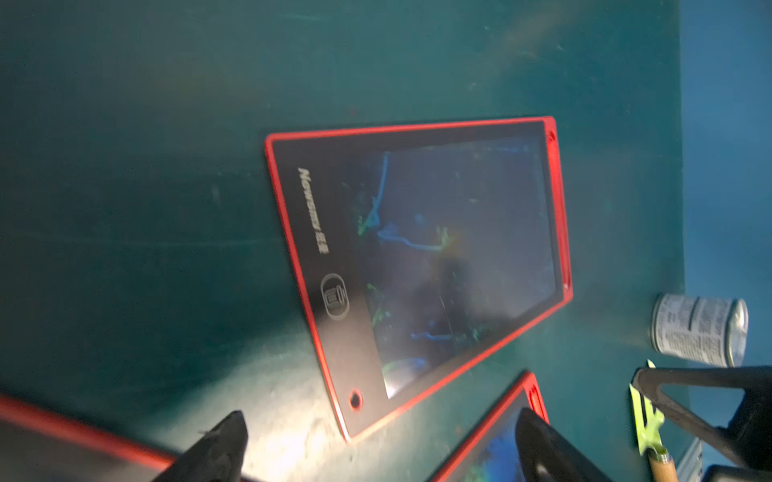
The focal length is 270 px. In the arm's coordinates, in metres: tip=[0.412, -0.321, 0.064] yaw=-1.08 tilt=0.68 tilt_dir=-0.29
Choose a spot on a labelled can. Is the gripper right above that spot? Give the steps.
Labelled can: pixel (698, 327)
Going straight down, the gripper lands at: (336, 367)
Error right in the picture ≈ 0.397 m
Error up in the picture ≈ -0.018 m (measured in the arm's xy plane; from this camera angle, the point appears above the landing spot)
Picture right, in the arm's axes = (cos(yaw), sin(yaw)) = (cos(-1.08), sin(-1.08)) = (0.471, -0.882)
Picture up, in the arm's axes = (-sin(yaw), cos(yaw)) = (0.882, 0.471)
Move = error right · picture right + error up · picture up = 0.397 · (0.471, -0.882) + (-0.018) · (0.882, 0.471) = (0.171, -0.359) m
Target = tip + move = (0.412, -0.321) + (0.171, -0.359) = (0.583, -0.680) m
Length of the move = √(0.171² + (-0.359)²) = 0.398 m
Lined up (within 0.02 m)? 0.398 ≥ 0.02, so no
